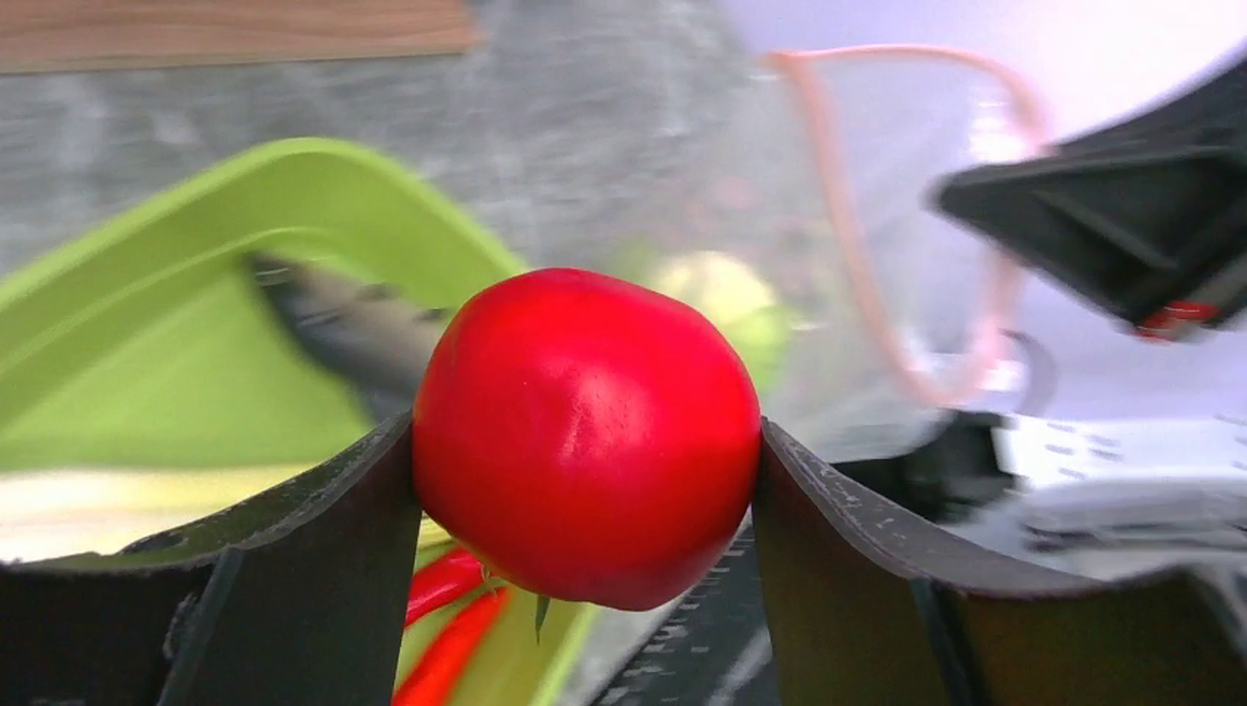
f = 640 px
To fit around the red tomato, the fingers should spread 0.068 m.
Looking through the camera, the red tomato is about 0.110 m away.
